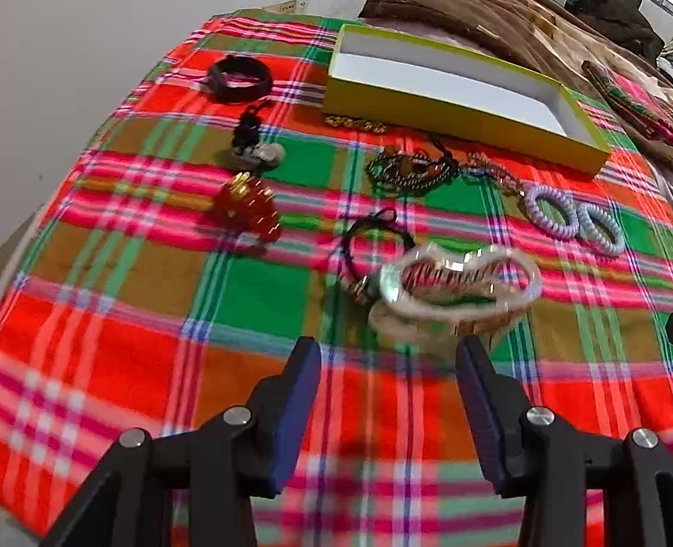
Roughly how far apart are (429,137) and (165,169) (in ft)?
0.67

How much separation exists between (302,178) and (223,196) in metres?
0.06

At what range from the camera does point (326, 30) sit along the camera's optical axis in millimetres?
391

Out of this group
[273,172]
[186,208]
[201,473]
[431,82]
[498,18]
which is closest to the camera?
[201,473]

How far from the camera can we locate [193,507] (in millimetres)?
55

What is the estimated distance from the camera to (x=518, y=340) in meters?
0.18

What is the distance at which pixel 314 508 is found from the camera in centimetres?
12.7

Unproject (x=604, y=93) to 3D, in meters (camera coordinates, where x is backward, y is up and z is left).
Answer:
(-0.584, 0.399, -0.587)

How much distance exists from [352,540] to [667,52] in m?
2.93

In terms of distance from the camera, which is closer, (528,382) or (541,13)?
(528,382)

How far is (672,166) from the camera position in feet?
1.46

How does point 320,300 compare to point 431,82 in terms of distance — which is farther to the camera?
point 431,82

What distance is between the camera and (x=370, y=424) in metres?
0.15

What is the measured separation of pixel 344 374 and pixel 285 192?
12.0 cm

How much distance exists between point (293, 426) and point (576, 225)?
253 mm

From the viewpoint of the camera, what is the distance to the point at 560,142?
26.8 cm

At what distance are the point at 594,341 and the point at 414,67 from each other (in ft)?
1.09

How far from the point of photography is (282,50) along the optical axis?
34.0 centimetres

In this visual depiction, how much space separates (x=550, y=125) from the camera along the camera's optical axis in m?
0.33

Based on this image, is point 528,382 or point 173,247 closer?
point 528,382

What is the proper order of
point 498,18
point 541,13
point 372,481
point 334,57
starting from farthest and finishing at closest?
point 541,13 > point 498,18 > point 334,57 > point 372,481

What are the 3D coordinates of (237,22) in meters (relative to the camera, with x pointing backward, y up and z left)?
(-0.373, 0.309, 0.137)

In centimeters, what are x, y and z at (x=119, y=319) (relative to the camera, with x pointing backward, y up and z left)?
(-16.1, -2.4, 10.9)
